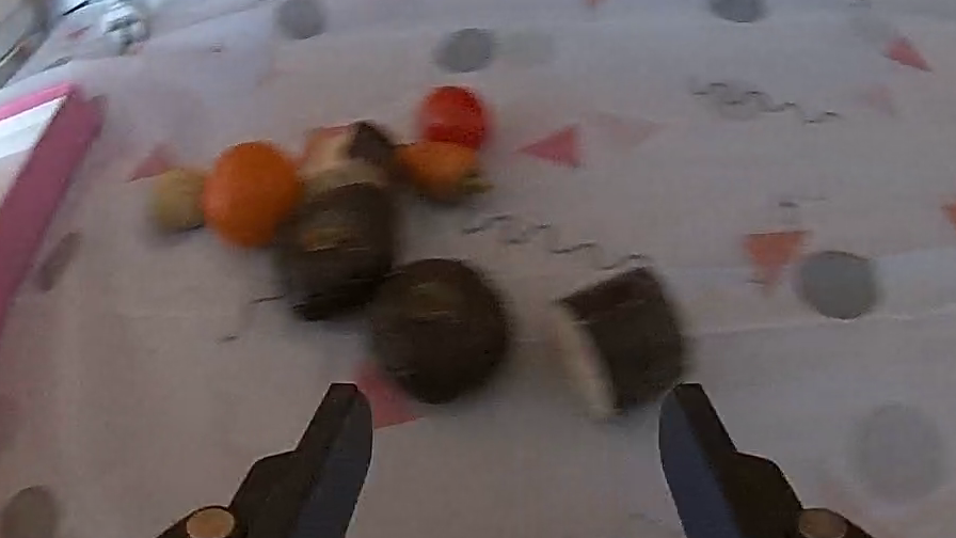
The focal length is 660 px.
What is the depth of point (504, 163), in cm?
25.9
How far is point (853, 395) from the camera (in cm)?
16.9
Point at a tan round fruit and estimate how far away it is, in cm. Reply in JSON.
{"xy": [175, 195], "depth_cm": 24.0}
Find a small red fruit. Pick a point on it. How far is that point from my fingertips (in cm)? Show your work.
Where the fingertips would meet: at (517, 401), depth ≈ 12.9 cm
Small red fruit: at (453, 114), depth ≈ 25.4 cm
Forward = object depth − fingertip depth = 25.4 − 12.9 = 12.5 cm
Right of the fingertips ≈ -2.4 cm
Down from the fingertips ≈ -7.8 cm
Straight-line distance = √(forward² + right² + down²) = √(12.5² + (-2.4)² + (-7.8)²) = 14.9 cm
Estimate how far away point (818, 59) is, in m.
0.282
